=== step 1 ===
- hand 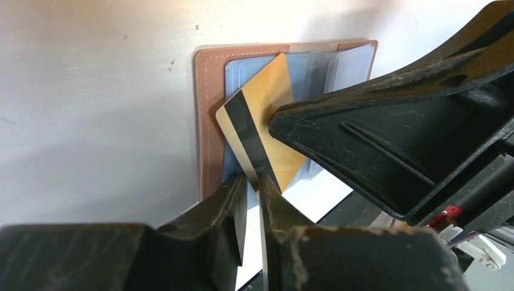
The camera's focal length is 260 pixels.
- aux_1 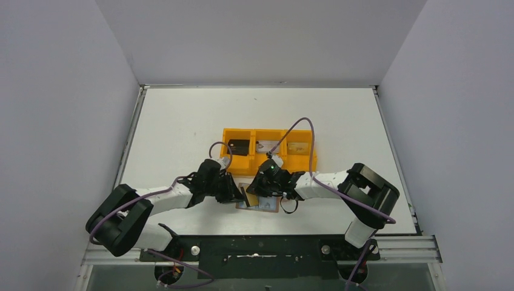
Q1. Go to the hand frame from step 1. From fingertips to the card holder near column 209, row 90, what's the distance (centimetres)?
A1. 5.6 centimetres

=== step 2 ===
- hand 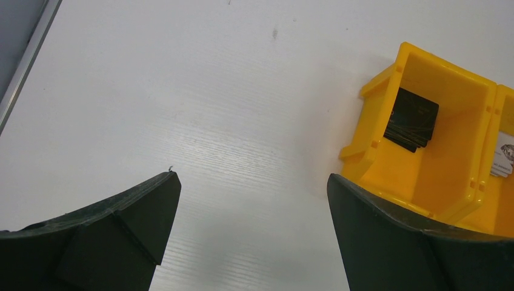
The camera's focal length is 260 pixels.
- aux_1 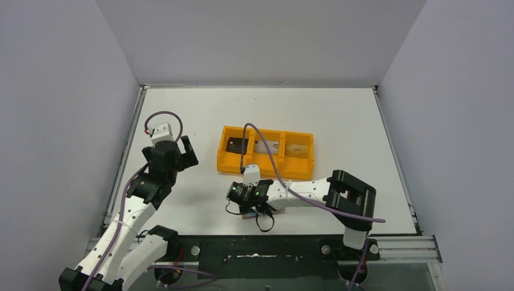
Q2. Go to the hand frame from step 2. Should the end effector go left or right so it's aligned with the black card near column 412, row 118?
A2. right

